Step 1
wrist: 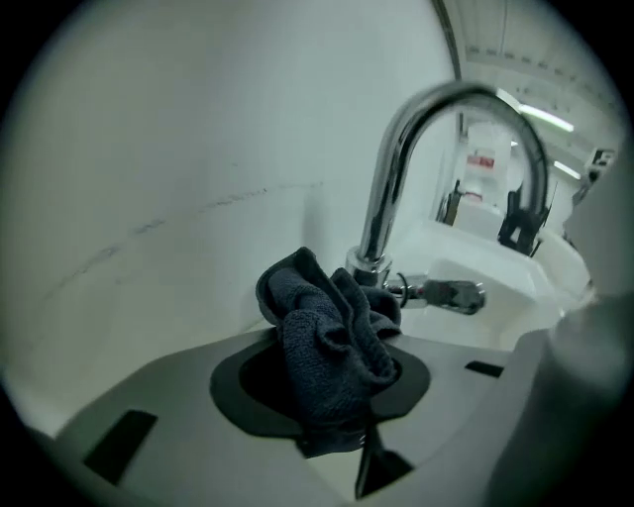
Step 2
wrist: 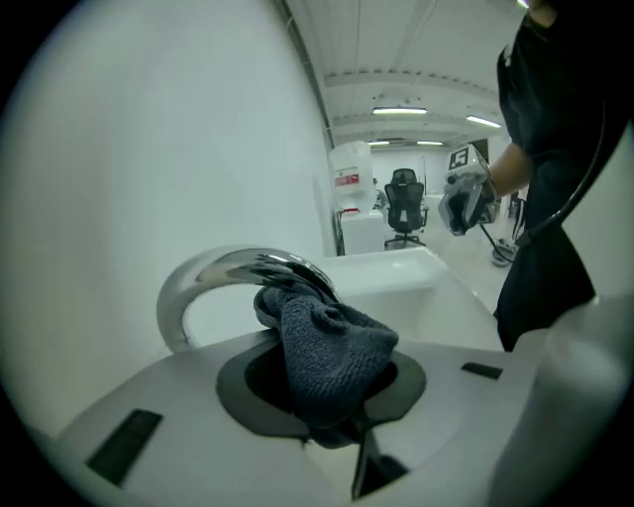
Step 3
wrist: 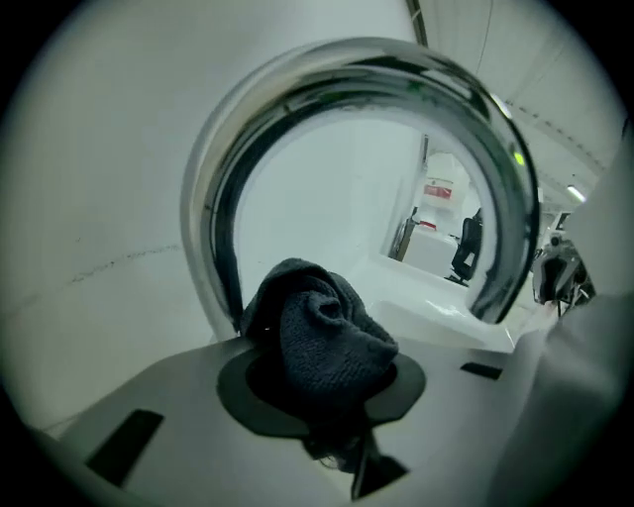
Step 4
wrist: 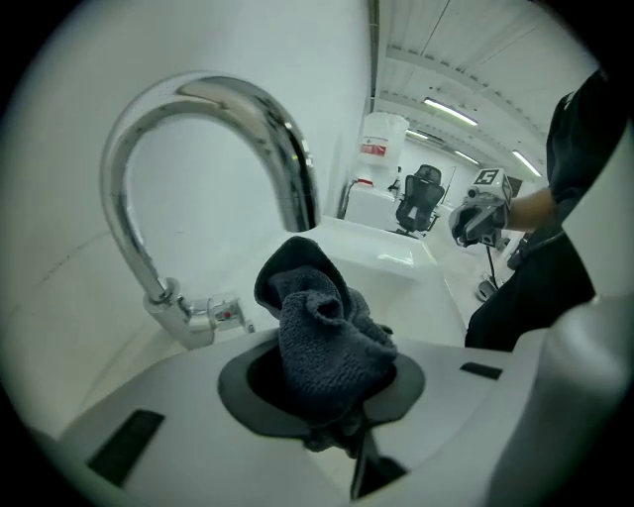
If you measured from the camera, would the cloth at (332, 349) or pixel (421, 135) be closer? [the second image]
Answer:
The cloth at (332, 349).
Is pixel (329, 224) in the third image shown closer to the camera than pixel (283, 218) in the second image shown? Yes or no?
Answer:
Yes.
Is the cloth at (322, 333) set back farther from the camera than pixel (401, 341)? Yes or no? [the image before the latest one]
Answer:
No.
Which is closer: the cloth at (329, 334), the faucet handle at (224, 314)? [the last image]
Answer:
The cloth.
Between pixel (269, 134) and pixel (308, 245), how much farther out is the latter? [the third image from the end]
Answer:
About 33.9 centimetres.
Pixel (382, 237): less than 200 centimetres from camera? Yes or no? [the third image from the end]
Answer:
Yes.
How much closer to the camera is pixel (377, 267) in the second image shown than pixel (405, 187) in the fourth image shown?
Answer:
112.7 centimetres.
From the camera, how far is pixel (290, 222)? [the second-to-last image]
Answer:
About 18.2 centimetres.
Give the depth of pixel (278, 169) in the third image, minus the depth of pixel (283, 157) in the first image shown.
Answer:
3.3 centimetres.
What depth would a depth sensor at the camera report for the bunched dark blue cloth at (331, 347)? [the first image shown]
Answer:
About 6.7 centimetres.
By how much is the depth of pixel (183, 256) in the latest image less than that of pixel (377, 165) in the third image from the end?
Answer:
298.1 centimetres.
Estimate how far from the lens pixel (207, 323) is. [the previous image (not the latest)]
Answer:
About 12.6 centimetres.
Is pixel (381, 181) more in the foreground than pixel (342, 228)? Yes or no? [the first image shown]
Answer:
Yes.
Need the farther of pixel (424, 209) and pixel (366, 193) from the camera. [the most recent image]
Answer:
Pixel (424, 209).
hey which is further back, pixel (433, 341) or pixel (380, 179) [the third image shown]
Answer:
Pixel (380, 179).
